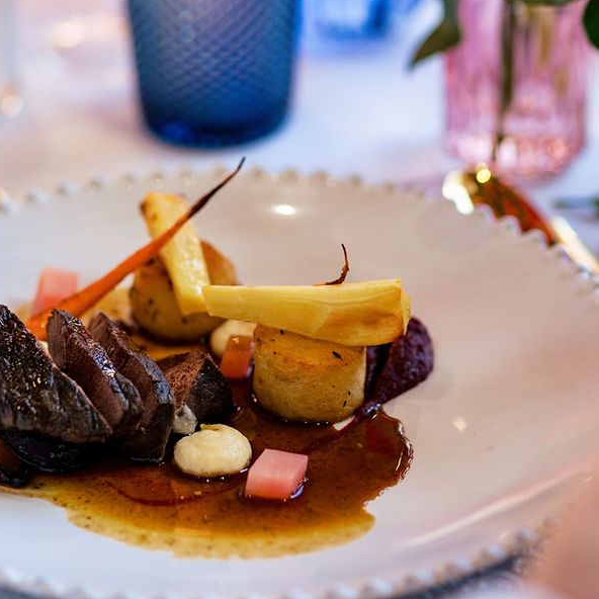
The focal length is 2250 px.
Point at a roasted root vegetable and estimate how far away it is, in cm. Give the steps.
Position in the image: (125, 266)
Endpoints: (35, 335), (243, 163)
Apparent size = √((243 − 35)² + (335 − 163)²) = 270 px
Real size ≈ 9.0 cm
Distance = focal length × real size / apparent size = 2250 × 9.0 / 270 = 75.0 cm
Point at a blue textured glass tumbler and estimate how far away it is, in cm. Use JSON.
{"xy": [211, 9], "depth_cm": 90.0}
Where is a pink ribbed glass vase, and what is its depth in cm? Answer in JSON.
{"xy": [524, 89], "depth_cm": 87.9}
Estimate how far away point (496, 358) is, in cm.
73.2
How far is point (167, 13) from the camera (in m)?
0.907
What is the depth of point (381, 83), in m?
0.981
